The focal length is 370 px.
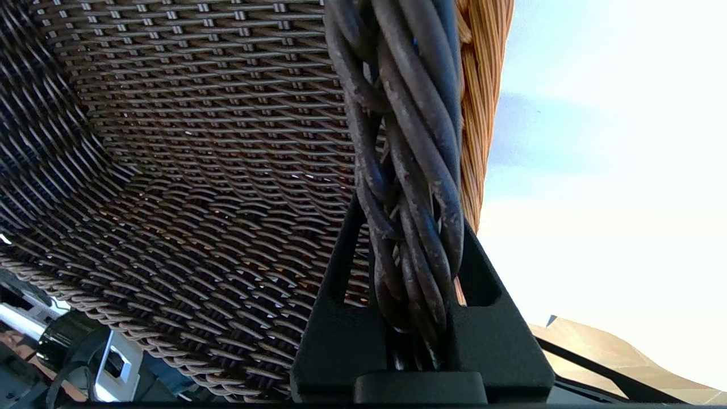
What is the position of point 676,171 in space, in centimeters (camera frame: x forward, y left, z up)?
(22.4, -19.2, 2.2)

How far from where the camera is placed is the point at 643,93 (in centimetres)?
20.8

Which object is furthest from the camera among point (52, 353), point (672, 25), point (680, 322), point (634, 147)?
point (52, 353)

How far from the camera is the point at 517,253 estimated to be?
303 millimetres

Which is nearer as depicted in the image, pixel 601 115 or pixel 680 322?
pixel 601 115

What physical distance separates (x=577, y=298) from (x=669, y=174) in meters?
0.12

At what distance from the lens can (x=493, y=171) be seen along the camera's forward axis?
27.2 centimetres

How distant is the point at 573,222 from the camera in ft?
0.89

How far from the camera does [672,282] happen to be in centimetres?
26.5

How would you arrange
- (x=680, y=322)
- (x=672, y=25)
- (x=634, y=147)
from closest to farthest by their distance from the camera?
(x=672, y=25) < (x=634, y=147) < (x=680, y=322)

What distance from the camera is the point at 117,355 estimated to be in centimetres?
47.3

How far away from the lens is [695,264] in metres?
0.25

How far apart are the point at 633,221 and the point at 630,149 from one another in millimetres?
56

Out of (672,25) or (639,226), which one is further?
(639,226)

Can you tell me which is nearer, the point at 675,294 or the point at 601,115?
the point at 601,115

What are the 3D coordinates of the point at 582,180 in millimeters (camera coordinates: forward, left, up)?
(250, -150, 18)

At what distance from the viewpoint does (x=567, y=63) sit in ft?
0.70

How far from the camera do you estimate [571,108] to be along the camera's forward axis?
22.7cm

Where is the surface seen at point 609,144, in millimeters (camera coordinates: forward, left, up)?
(230, -155, 39)

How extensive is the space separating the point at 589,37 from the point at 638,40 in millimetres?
23

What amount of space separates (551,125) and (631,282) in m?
0.14

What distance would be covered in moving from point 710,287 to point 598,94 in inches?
6.52

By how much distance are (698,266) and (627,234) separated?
0.161 ft
